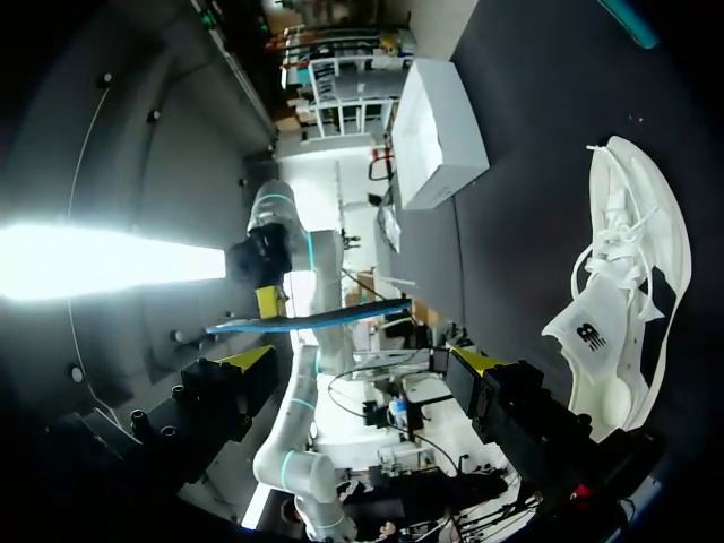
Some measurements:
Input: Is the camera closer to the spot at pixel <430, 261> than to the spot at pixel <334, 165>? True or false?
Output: true
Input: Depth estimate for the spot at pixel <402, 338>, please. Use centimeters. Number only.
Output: 425
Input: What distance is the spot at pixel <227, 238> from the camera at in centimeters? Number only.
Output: 378
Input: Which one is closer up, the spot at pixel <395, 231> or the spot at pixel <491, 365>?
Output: spot at pixel <491, 365>
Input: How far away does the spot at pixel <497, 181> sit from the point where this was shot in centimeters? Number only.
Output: 37
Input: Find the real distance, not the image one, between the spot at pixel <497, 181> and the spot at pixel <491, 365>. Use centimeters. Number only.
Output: 40
